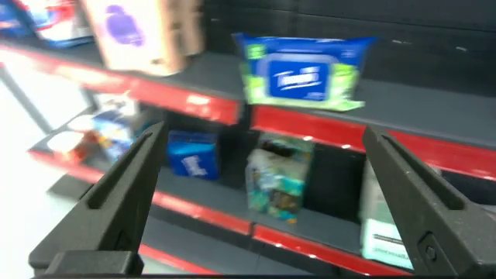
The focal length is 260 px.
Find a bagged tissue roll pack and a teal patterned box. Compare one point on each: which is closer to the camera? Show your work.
Bagged tissue roll pack: pixel (135, 31), depth ≈ 42.8 cm
Teal patterned box: pixel (280, 160), depth ≈ 59.6 cm
Comparison: 42.8 < 59.6
Closer to the camera: bagged tissue roll pack
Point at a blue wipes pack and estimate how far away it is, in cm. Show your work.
Location: (300, 70)
Edge pixels: (301, 106), (304, 38)
Size in pixels = sqrt((304 - 301)^2 + (106 - 38)^2) = 68 px
True size ≈ 9.9 cm
Depth = focal length * true size / size in pixels = 260 * 9.9 / 68 = 37.9 cm
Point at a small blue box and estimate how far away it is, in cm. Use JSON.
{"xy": [191, 148], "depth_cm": 71.5}
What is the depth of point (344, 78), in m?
0.374
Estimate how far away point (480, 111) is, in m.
0.401
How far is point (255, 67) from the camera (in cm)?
40.1
